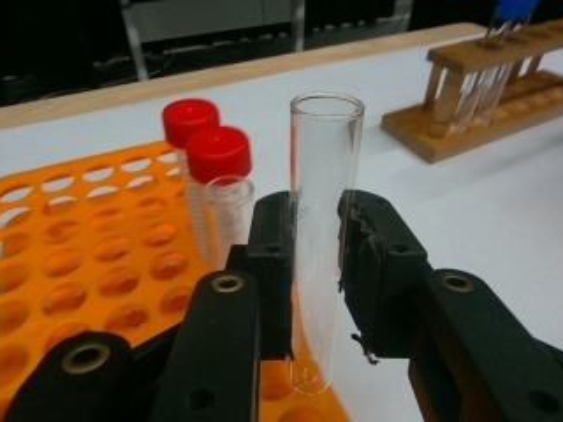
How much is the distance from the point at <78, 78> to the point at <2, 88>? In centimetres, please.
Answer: Looks like 41.4 cm.
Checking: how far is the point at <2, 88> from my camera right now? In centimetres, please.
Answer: Looks like 168.3 cm.
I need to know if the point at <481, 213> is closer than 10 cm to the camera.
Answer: no
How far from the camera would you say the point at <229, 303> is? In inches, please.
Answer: 2.6 in.
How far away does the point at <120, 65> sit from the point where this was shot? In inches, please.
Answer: The depth is 78.6 in.
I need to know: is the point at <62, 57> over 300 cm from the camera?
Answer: no
